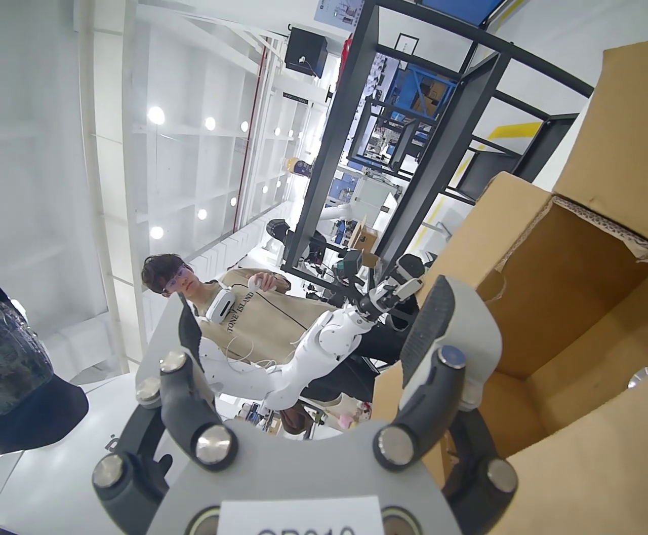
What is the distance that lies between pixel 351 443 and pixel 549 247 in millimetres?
305

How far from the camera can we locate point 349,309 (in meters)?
0.55

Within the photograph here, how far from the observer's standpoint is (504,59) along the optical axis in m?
0.51

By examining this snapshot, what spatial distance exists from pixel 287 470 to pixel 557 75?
888mm

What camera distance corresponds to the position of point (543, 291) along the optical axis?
269 mm

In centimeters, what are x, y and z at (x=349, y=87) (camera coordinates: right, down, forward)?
(9.1, -47.9, 62.2)

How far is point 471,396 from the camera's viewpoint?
0.07m

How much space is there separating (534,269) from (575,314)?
0.10 meters

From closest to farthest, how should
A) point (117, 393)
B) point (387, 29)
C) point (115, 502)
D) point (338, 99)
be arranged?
point (115, 502)
point (117, 393)
point (338, 99)
point (387, 29)

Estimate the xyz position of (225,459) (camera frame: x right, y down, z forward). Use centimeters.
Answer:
(-2.2, 4.7, 6.1)

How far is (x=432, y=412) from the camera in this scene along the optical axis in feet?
0.22

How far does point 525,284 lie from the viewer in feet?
0.89

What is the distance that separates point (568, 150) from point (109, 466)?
68.7 centimetres

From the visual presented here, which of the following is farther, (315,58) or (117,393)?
(315,58)

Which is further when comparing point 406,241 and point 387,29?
point 387,29

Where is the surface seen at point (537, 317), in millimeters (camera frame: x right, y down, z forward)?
(276, 60, 289)

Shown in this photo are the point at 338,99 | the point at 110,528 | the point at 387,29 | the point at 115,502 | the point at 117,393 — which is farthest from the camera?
the point at 387,29

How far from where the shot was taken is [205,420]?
69 millimetres

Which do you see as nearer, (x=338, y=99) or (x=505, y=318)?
(x=505, y=318)

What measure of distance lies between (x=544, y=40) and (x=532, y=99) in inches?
20.29

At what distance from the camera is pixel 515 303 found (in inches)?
11.19

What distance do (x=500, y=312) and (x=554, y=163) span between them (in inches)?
14.80

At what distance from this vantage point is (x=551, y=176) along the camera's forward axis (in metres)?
0.43
